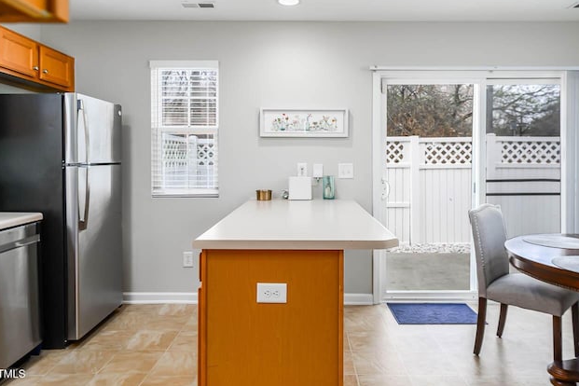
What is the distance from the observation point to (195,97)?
4.08m

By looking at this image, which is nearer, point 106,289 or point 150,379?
point 150,379

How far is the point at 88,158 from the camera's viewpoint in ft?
10.5

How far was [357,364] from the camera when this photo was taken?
2.84m

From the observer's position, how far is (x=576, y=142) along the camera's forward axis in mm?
3981

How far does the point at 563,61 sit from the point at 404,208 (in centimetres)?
181

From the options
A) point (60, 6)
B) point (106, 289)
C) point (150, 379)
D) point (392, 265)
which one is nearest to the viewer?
point (60, 6)

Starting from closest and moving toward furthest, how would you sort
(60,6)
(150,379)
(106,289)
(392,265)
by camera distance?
(60,6) < (150,379) < (106,289) < (392,265)

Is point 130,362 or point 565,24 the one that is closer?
point 130,362

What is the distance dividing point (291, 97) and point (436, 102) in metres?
1.28

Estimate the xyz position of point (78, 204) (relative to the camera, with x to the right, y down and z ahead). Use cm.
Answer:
(-137, 8, 309)

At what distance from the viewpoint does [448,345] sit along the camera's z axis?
3135 mm

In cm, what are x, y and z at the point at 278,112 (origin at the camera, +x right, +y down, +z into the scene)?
(-9, -68, 402)

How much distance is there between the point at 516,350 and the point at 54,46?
4.24 metres

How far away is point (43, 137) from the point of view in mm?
3011

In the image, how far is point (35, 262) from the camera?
9.60 ft

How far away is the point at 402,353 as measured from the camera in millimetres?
3007

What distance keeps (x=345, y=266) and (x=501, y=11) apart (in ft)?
7.84

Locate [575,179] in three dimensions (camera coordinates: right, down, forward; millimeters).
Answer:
(2416, -114, 3995)

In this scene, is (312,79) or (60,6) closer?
(60,6)

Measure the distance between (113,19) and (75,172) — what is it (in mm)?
1618

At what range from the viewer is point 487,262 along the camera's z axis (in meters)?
2.92

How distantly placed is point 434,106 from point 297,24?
1.39 metres
